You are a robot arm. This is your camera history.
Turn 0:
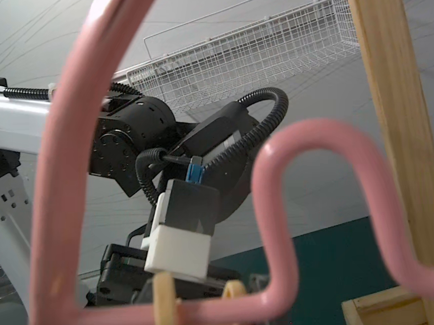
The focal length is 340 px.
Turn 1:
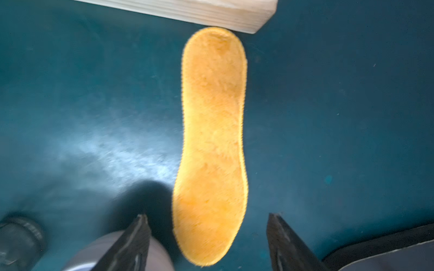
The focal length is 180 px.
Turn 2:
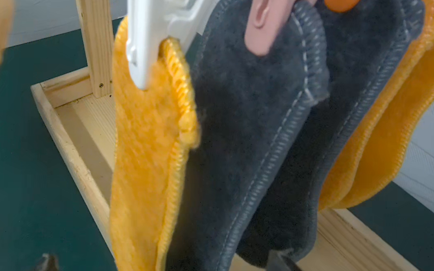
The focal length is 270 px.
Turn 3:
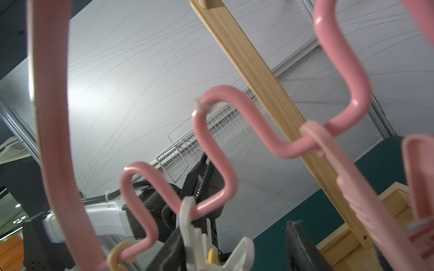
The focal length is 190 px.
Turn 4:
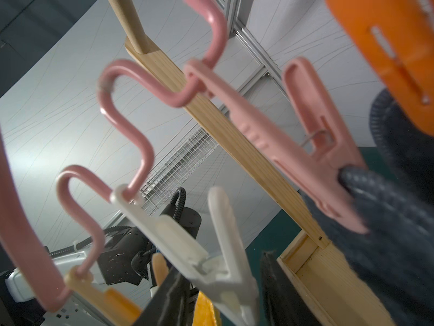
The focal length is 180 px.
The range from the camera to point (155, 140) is 671 millimetres.
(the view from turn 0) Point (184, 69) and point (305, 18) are 245 millimetres apart.
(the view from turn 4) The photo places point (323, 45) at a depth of 439 millimetres.
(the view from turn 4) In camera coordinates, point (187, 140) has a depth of 662 millimetres.
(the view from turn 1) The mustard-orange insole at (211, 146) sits 189 millimetres from the camera.
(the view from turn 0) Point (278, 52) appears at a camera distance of 637 millimetres.
